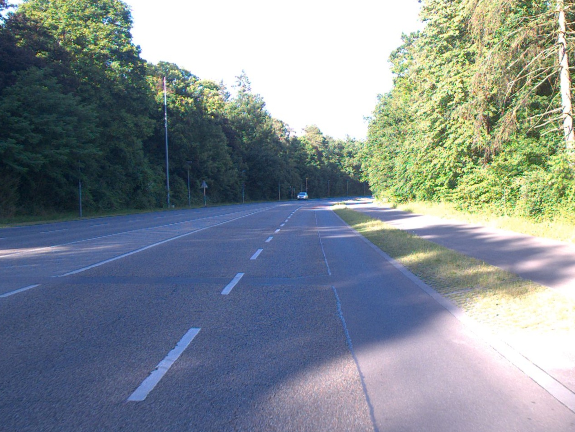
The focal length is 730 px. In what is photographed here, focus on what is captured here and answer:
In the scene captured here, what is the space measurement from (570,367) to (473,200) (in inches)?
1261

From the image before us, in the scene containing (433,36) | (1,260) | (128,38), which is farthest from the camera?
(128,38)

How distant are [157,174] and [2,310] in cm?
6987

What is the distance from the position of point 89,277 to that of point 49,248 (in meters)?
7.77

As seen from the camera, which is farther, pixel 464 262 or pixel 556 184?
pixel 556 184

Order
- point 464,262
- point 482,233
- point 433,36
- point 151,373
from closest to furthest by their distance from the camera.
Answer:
point 151,373
point 464,262
point 482,233
point 433,36

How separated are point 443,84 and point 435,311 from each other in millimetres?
33690

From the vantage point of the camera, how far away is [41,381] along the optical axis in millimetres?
6135

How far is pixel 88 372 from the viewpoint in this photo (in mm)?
6338

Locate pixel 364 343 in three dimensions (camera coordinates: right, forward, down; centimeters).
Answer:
(81, 768, 127)

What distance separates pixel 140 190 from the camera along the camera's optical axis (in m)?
72.1

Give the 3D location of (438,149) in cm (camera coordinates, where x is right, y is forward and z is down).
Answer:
(928, 4447, -391)

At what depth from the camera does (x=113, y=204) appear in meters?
63.5

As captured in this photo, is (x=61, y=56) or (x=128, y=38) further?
(x=128, y=38)

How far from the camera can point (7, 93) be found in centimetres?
4384

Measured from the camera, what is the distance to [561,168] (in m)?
26.7

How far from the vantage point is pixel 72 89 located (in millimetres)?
54207

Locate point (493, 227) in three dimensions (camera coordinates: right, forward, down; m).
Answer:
(8.52, 29.80, 0.45)

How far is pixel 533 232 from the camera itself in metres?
24.9

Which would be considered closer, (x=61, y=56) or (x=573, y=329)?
(x=573, y=329)

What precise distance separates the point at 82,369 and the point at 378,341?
10.0 ft

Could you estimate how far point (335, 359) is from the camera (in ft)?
22.5

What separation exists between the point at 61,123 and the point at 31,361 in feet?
136
